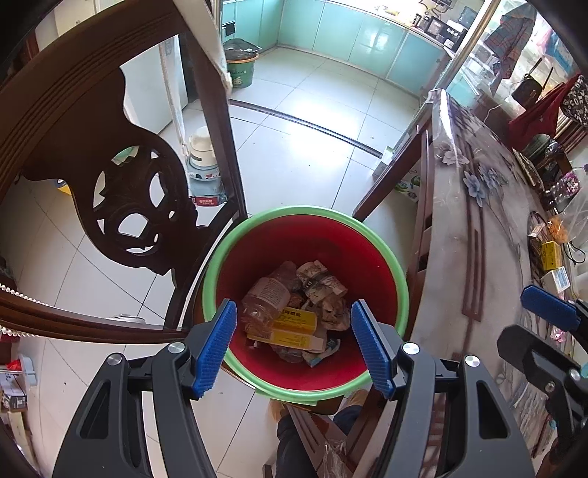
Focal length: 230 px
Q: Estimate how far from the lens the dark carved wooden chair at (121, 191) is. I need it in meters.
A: 0.197 m.
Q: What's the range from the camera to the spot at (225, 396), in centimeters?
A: It's 72.7 cm away.
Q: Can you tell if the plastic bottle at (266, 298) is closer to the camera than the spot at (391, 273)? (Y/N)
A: N
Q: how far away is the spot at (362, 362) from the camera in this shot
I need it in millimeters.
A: Approximately 263 mm.
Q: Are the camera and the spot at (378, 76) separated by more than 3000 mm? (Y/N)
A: N
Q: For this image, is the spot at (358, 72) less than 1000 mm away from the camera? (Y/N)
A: N
